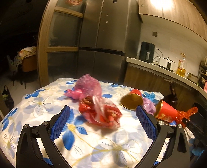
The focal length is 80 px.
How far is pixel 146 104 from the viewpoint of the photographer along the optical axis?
0.236 m

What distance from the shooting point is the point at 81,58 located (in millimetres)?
1099

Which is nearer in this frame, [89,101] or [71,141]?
[71,141]

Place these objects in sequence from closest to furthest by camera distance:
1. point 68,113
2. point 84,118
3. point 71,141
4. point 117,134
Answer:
point 68,113 < point 71,141 < point 117,134 < point 84,118

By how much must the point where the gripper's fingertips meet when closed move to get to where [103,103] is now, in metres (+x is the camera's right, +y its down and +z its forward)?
(0.002, 0.008, 0.049)

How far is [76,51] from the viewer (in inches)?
44.87

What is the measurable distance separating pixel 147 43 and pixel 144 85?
0.632 meters

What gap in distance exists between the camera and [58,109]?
7.77 inches

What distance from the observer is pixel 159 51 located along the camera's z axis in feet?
3.270

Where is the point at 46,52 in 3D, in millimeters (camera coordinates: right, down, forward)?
(-696, -397, 740)

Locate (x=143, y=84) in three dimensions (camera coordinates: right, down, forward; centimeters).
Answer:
(46.8, 0.4, 83.3)

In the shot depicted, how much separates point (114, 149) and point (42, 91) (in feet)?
1.066

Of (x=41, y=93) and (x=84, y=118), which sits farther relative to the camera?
(x=41, y=93)

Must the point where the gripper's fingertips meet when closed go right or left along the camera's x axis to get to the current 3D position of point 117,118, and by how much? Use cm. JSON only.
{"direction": "right", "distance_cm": 3.5}

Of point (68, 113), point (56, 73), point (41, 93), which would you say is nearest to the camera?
point (68, 113)

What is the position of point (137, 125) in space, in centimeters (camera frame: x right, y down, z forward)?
(10.0, 12.1, 19.6)

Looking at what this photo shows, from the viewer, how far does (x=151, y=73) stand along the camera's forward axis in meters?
0.745

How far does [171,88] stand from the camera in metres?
0.216

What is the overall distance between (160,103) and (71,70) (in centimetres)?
129.8

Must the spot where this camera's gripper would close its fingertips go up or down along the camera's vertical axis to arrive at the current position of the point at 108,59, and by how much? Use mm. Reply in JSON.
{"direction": "up", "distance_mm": 310}

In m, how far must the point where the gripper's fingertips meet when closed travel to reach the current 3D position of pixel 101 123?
0.058

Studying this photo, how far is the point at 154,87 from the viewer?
763mm

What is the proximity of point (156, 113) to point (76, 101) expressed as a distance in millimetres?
273

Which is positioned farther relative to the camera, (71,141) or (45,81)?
(45,81)

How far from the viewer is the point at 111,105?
19.2cm

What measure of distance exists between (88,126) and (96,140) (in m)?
0.043

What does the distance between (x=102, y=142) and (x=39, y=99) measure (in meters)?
0.237
